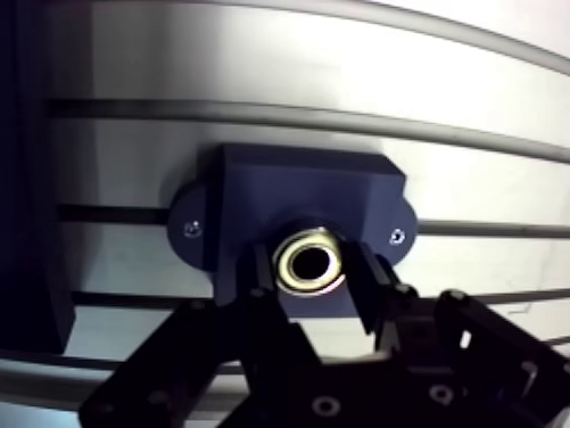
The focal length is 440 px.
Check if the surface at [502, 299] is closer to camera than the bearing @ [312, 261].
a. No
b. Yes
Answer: a.
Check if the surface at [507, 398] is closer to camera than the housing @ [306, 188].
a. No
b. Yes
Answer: b.
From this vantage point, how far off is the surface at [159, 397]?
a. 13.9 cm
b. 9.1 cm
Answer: b.
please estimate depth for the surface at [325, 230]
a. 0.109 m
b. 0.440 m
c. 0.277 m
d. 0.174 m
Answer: d.
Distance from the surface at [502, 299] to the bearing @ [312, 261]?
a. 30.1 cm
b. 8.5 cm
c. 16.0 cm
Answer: c.
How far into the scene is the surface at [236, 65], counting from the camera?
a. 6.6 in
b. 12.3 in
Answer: a.
